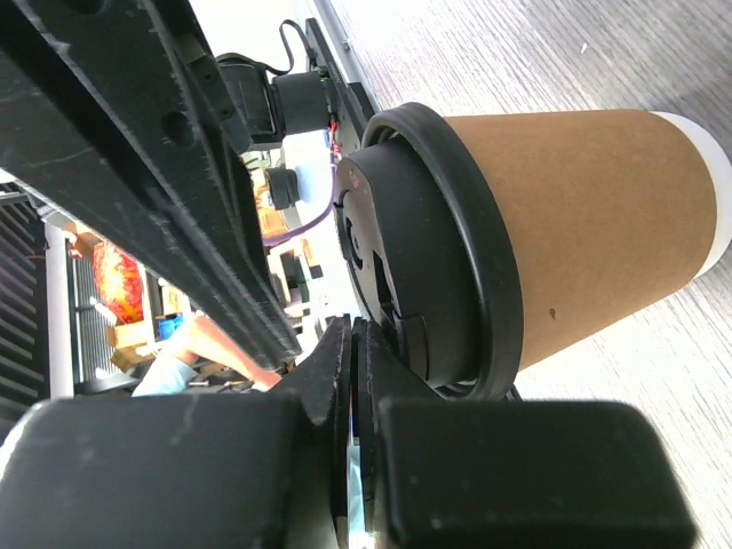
In this image, which is closer: the spot at (x=103, y=178) or the spot at (x=142, y=321)? Use a full sentence.
Answer: Measured from the camera, the closer of the spot at (x=103, y=178) and the spot at (x=142, y=321) is the spot at (x=103, y=178).
Checking: how far is the spot at (x=687, y=389) from my camera right now? Use a full sentence.
Answer: The distance between the camera and the spot at (x=687, y=389) comes out to 0.160 meters.
what is distance of the spot at (x=334, y=368) to the camera
Use a full sentence.
Answer: The estimated depth of the spot at (x=334, y=368) from the camera is 0.096 meters.
